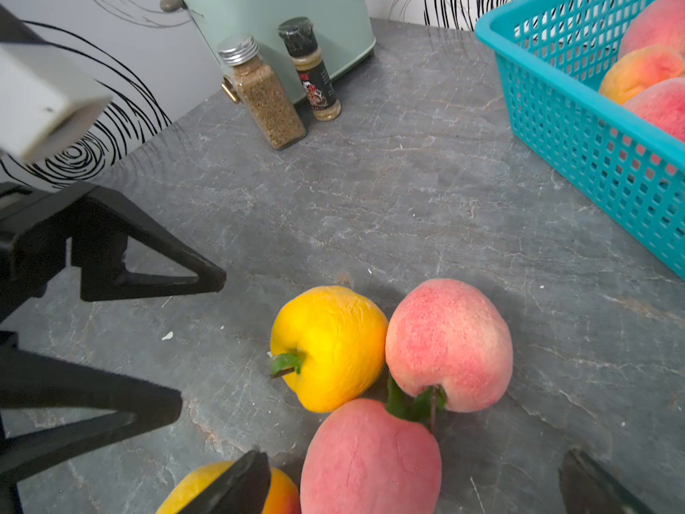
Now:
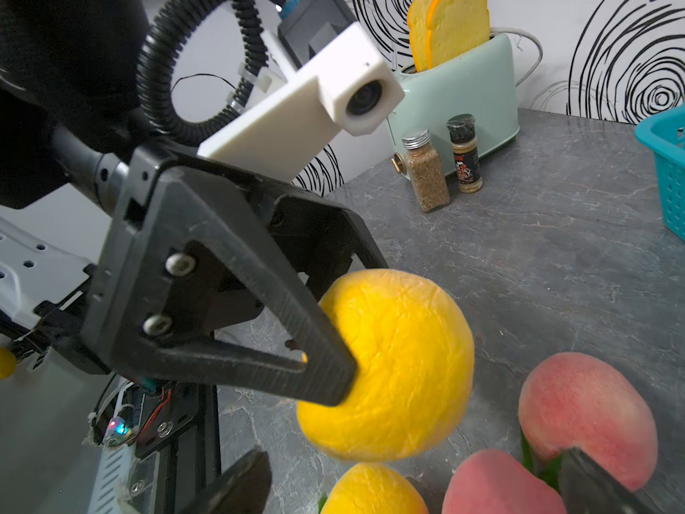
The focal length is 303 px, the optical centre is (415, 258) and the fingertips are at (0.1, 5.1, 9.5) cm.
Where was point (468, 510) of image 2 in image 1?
[318, 479]
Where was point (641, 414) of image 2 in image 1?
[502, 339]
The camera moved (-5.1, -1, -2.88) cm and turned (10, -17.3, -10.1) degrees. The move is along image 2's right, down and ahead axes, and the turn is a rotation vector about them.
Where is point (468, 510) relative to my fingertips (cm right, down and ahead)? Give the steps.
In image 1: (318, 479)
Lens distortion: small
Corrected for the turn = (318, 479) rotated by (-10, 17.3, 10.1) degrees = (361, 536)
Disparity in x = 361 - 468 = -107 px
Pixels from centre = 361 - 415 = -54 px
Depth = (focal length * move right - pixels from centre * move ahead) / disparity = (303 * (-5.1) - (-54) * (-2.88)) / (-107) = (-1545.3 - 155.52) / (-107) = -1700.82 / (-107) = 15.9 cm
Right of the camera ≈ 2.8 cm
Down from the camera ≈ 12.3 cm
Offset = (right, down, depth) - fingertips = (2.8, 12.3, 15.9) - (0.1, 5.1, 9.5) = (2.7, 7.2, 6.4) cm
Would closing now pinch that exact spot? no
